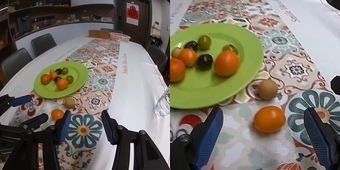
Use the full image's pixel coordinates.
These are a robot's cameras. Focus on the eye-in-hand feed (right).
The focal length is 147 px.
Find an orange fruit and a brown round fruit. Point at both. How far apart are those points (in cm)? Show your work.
Orange fruit: pixel (269, 118), depth ≈ 15.6 cm
Brown round fruit: pixel (267, 89), depth ≈ 19.1 cm
Offset in the image plane ≈ 2.8 cm
Depth offset = 19.1 − 15.6 = 3.5 cm
Distance = √(offset in the image plane² + depth offset²) = √(2.8² + 3.5²) = 4.5 cm
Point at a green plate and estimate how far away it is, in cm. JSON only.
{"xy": [189, 90], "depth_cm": 19.3}
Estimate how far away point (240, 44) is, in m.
0.27
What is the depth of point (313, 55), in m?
0.28
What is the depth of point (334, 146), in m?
0.07
